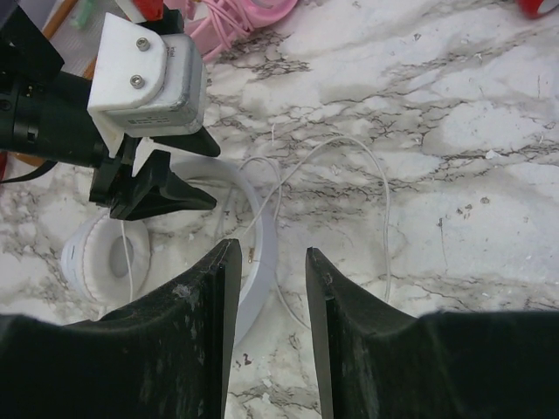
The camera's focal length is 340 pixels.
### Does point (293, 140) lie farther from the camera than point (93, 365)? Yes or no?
yes

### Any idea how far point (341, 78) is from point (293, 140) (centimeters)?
~7.6 centimeters

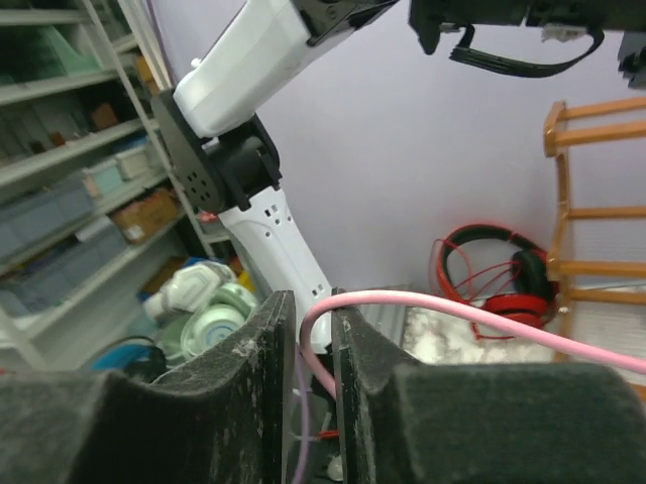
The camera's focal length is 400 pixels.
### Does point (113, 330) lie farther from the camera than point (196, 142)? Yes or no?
yes

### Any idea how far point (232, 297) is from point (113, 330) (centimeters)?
~187.0 centimeters

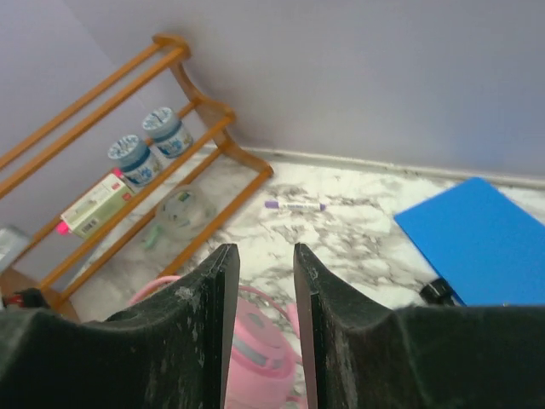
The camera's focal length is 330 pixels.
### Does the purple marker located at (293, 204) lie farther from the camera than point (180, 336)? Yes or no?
yes

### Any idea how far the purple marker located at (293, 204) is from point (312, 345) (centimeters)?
~57.5 centimeters

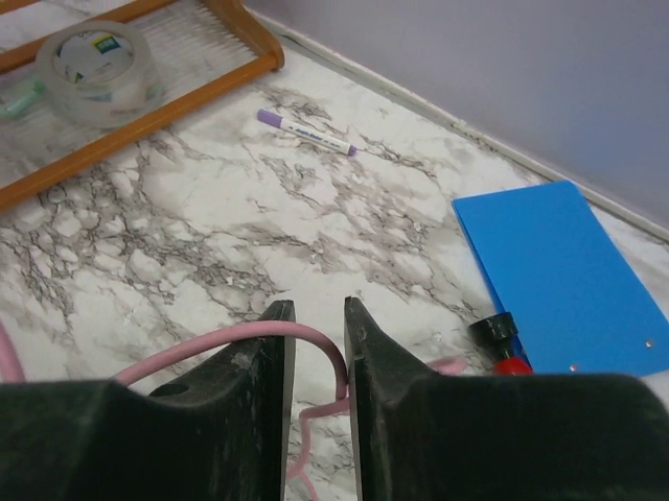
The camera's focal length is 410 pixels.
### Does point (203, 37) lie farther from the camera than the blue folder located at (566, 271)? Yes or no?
yes

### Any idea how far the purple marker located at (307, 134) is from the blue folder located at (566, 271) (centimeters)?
~32.1 centimeters

